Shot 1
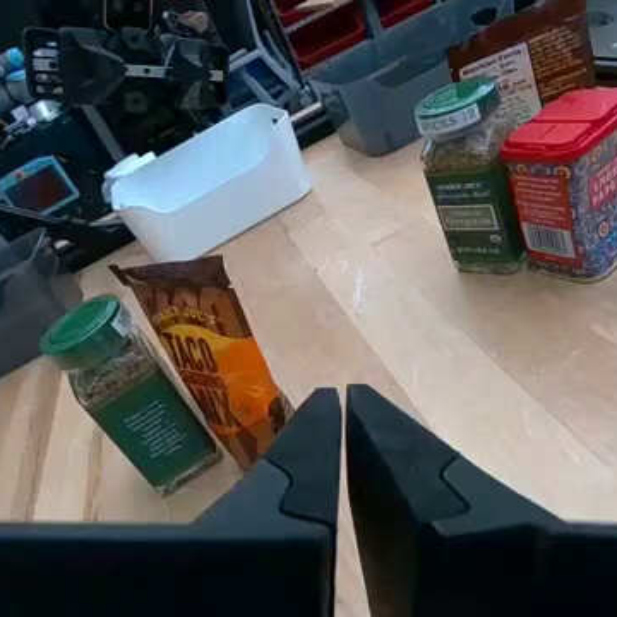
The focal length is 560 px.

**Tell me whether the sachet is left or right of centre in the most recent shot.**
left

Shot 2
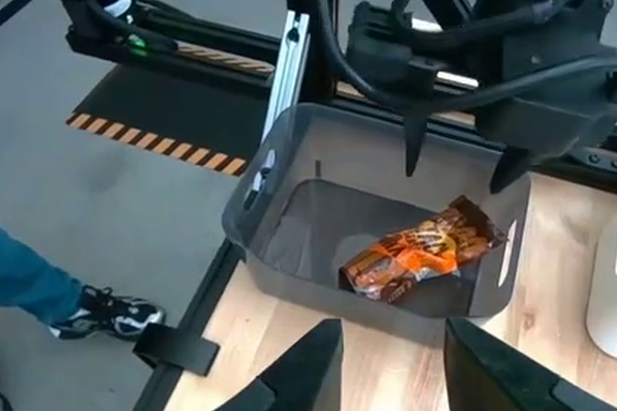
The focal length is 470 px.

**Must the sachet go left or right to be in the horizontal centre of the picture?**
left

